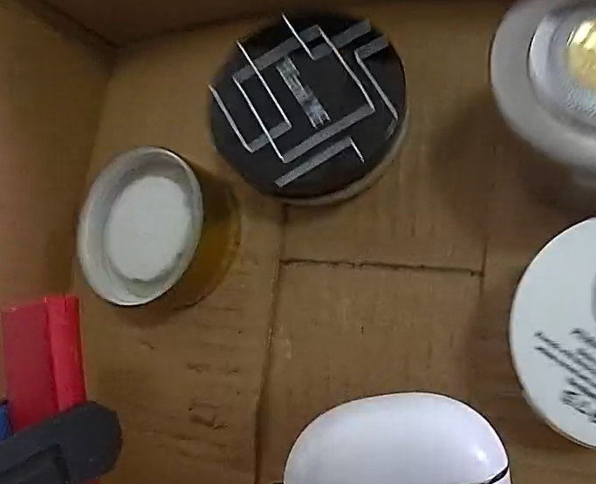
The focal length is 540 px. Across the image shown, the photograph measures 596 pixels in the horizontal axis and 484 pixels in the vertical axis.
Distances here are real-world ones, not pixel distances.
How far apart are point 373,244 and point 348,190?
2.3cm

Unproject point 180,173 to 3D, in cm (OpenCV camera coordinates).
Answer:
(-4.7, -2.8, 21.2)

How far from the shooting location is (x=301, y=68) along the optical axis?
0.637 feet

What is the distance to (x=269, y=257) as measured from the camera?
217 millimetres

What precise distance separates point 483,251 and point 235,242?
0.098 meters

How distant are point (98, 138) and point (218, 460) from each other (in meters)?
0.175

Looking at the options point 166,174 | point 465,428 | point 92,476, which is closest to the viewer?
point 465,428

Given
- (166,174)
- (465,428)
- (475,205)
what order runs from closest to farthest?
(465,428), (475,205), (166,174)

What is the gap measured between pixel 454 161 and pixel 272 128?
0.067m

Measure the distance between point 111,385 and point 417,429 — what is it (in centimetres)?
18.8

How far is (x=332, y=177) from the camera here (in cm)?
18.4

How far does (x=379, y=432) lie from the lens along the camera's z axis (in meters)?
0.094

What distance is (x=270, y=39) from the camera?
0.658 ft

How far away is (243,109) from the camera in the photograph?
198 millimetres

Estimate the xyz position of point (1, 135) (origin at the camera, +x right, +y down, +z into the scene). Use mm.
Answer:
(-137, -55, 218)

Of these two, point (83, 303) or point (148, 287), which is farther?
point (83, 303)

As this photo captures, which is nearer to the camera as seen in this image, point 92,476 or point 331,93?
point 92,476

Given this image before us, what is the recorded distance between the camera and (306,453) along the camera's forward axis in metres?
0.098

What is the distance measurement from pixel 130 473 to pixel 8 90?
18.7 cm

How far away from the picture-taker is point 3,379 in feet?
0.713

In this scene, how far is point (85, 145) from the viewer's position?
26.5 cm

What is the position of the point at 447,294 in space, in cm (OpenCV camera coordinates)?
(5.3, 1.8, 18.7)

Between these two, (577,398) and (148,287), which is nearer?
(577,398)
